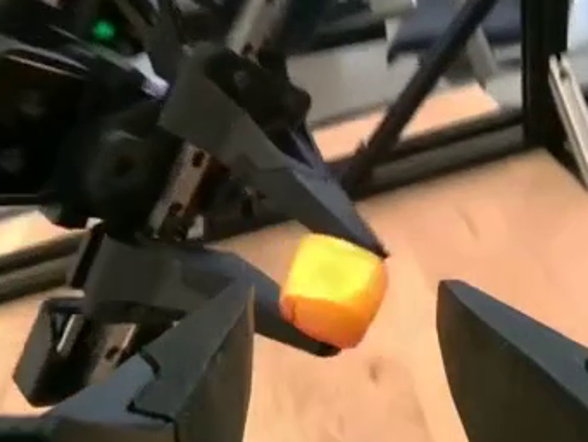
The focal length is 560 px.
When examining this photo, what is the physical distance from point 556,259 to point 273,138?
393 mm

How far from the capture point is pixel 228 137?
0.166m

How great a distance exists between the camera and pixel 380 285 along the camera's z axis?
0.462 feet

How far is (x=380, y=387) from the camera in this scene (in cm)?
44.1

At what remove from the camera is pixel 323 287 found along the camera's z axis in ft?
0.453

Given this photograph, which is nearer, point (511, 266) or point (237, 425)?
point (237, 425)

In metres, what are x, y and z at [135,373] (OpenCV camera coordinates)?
(-0.020, 0.019, 0.069)

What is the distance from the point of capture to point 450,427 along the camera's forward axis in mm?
402

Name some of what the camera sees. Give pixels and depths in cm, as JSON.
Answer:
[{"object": "fruit", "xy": [333, 292], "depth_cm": 13.7}]

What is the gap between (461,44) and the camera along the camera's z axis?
53.2cm

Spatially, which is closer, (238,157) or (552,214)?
(238,157)

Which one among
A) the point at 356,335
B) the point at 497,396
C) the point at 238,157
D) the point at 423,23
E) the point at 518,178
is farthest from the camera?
the point at 423,23

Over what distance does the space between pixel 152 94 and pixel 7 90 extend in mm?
50

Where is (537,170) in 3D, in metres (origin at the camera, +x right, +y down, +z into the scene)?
(0.260, -0.055, 0.596)

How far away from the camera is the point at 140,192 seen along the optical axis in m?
0.187

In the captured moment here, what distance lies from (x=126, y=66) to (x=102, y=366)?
0.106 meters

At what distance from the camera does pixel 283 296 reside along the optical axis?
14.4cm
